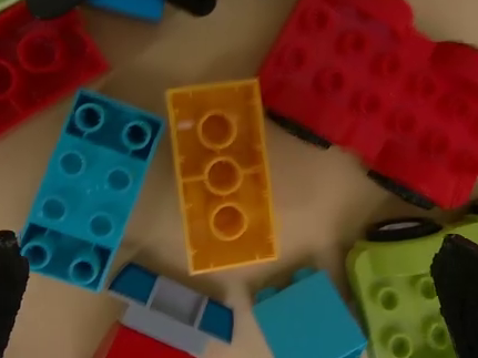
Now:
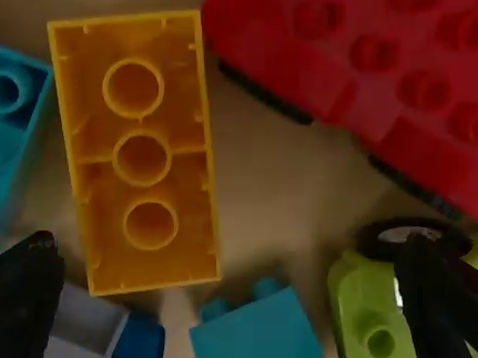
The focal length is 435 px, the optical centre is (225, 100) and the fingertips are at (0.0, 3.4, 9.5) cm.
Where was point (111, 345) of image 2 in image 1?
[197, 319]
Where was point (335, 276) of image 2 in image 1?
[352, 258]
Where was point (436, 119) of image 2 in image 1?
[410, 141]
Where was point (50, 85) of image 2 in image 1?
[163, 131]
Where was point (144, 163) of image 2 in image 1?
[223, 180]
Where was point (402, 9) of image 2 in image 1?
[380, 74]
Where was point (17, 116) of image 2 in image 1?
[140, 153]
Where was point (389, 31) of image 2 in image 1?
[374, 88]
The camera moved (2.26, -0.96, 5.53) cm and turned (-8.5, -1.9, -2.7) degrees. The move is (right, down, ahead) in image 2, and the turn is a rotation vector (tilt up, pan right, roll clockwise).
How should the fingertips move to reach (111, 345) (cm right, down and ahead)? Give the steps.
In image 1: (197, 319)
Lens distortion: small
Corrected for the turn = (197, 319) rotated by (8.5, 1.9, 2.7) degrees = (205, 242)
Disparity in y = 242 - 345 = -103 px
Pixels from centre = 242 - 100 = 142 px
Depth = (focal length × move down - pixels from centre × move ahead) / disparity = (435 × (-0.96) - 142 × 5.53) / (-103) = (-417.6 - 785.26) / (-103) = -1202.86 / (-103) = 11.7 cm
Right of the camera = (x - centre x) × depth / focal length = (111 - 225) × 11.7 / 435 = -3.1 cm
Down from the camera = (y - centre y) × depth / focal length = (345 - 100) × 11.7 / 435 = 6.6 cm
From the fingertips = (right, down, depth) - fingertips = (-3.1, 6.6, 11.7) - (0.0, 3.4, 9.5) = (-3.1, 3.2, 2.2) cm
Between the fingers? no
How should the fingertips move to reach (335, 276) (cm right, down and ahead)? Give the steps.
In image 1: (352, 258)
Lens distortion: small
Corrected for the turn = (352, 258) rotated by (8.5, 1.9, 2.7) degrees = (356, 195)
Disparity in y = 195 - 276 = -81 px
Pixels from centre = 195 - 100 = 95 px
Depth = (focal length × move down - pixels from centre × move ahead) / disparity = (435 × (-0.96) - 95 × 5.53) / (-81) = (-417.6 - 525.35) / (-81) = -942.95 / (-81) = 11.6 cm
Right of the camera = (x - centre x) × depth / focal length = (335 - 225) × 11.6 / 435 = 2.9 cm
Down from the camera = (y - centre y) × depth / focal length = (276 - 100) × 11.6 / 435 = 4.7 cm
From the fingertips = (right, down, depth) - fingertips = (2.9, 4.7, 11.6) - (0.0, 3.4, 9.5) = (2.9, 1.3, 2.1) cm
Between the fingers? no
